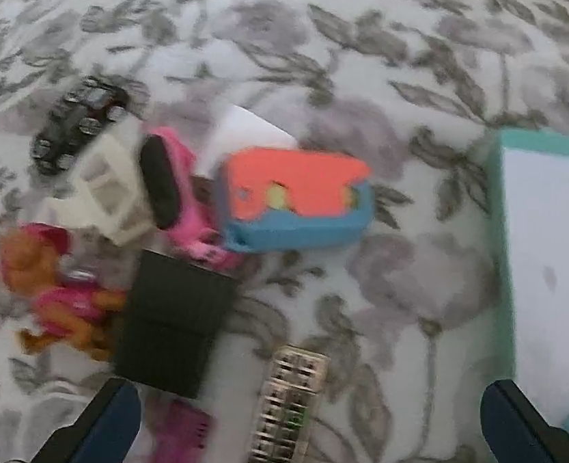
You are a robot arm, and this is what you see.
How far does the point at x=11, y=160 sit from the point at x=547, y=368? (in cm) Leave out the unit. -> 34.1
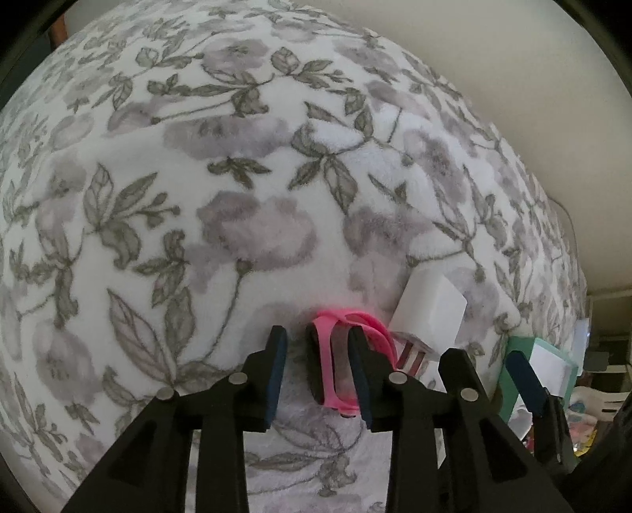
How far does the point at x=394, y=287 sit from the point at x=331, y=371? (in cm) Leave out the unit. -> 6.6
